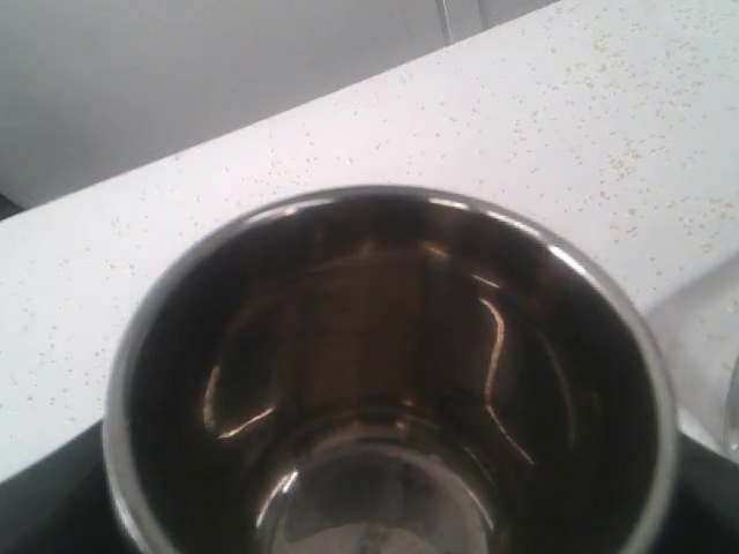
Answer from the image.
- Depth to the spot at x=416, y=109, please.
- 0.403m
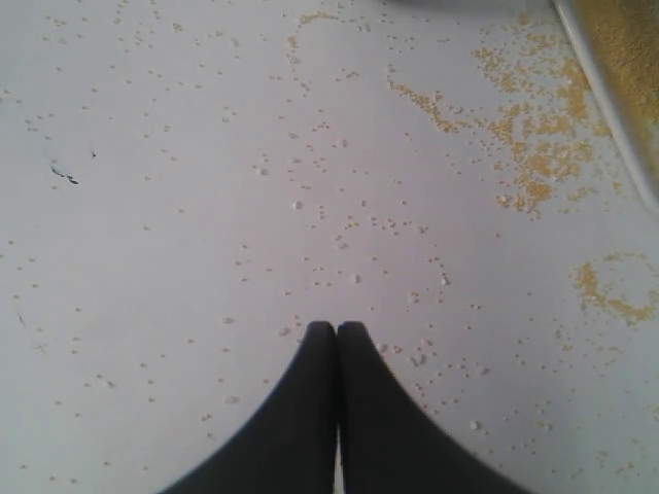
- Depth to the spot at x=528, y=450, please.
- 0.266m
